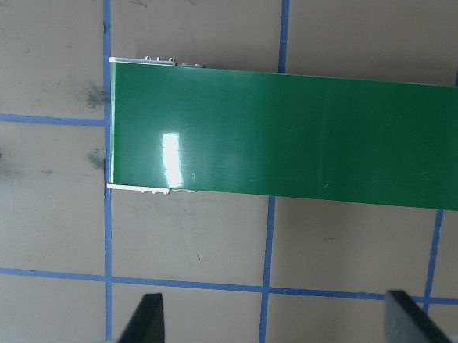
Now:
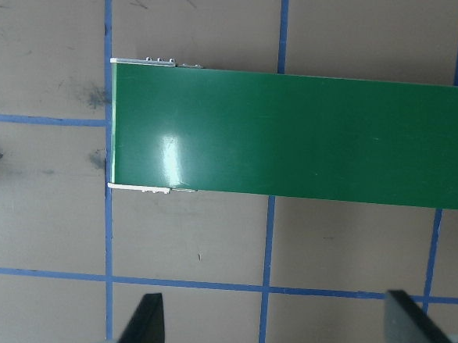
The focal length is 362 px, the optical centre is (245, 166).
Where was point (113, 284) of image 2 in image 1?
[113, 284]
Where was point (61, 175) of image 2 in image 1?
[60, 175]
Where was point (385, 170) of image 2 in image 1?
[386, 171]
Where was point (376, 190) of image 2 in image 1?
[377, 191]
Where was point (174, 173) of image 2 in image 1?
[174, 173]
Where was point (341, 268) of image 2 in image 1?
[342, 269]
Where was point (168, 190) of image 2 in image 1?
[167, 190]
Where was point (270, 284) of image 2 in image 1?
[270, 285]
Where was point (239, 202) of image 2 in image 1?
[239, 203]
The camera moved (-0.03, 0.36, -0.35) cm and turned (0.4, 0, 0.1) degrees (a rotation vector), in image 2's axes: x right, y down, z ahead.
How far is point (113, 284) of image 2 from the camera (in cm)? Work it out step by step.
In image 1: (113, 284)
Lens distortion: small
Without the rotation = (113, 284) rotated by (-0.4, 0, -0.1) degrees = (113, 287)
Disparity in y = 287 - 284 = 3 px, too small to triangulate
Estimated depth ≈ 55.6 cm
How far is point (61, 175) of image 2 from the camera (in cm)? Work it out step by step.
In image 1: (60, 175)
Lens distortion: small
Without the rotation = (60, 175) rotated by (-0.4, 0, -0.1) degrees = (60, 178)
Disparity in y = 178 - 175 = 3 px, too small to triangulate
Estimated depth ≈ 53.4 cm
